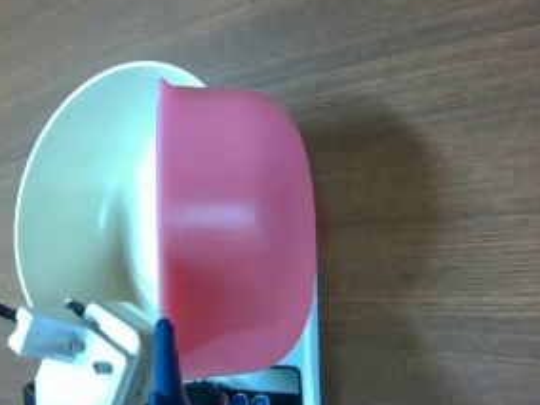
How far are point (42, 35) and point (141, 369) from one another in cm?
39.3

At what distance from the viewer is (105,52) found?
50.6cm

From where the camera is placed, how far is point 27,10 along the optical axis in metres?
0.571

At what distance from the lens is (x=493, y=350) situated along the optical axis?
0.326m

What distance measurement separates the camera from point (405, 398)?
0.342 metres

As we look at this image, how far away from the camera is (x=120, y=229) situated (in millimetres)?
408

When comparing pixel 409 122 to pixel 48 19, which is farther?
pixel 48 19

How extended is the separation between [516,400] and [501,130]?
0.451 feet

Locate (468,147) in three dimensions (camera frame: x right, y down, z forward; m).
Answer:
(0.105, -0.029, 0.350)

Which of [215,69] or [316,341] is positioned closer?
[316,341]

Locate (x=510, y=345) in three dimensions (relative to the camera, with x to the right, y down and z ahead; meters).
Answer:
(0.118, 0.071, 0.322)

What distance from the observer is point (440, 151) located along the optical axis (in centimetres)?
35.7

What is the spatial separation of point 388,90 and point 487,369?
164 millimetres

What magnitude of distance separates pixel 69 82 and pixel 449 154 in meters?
0.329

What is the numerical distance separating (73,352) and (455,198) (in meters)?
0.215

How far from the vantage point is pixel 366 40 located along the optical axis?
1.281 feet

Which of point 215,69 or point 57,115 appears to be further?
point 215,69

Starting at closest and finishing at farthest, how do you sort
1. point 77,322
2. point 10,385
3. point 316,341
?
1. point 77,322
2. point 316,341
3. point 10,385

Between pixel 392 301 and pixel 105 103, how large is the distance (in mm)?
205

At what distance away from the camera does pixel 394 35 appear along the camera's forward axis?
38.2 cm

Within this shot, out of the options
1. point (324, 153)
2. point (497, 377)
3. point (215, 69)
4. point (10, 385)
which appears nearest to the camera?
point (497, 377)

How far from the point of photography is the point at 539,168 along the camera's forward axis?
331mm

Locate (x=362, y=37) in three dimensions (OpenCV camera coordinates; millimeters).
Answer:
(55, -101, 392)
